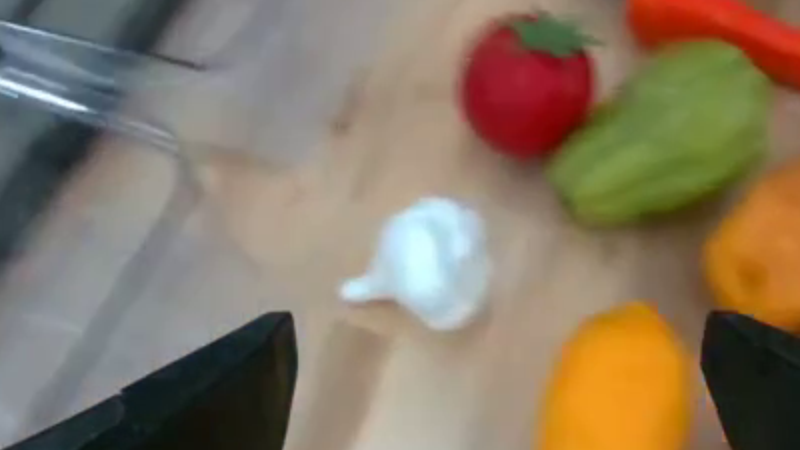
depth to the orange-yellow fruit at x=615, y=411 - 23 cm
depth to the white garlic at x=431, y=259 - 27 cm
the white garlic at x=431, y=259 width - 5 cm
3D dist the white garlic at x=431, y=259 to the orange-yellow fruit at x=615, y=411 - 9 cm
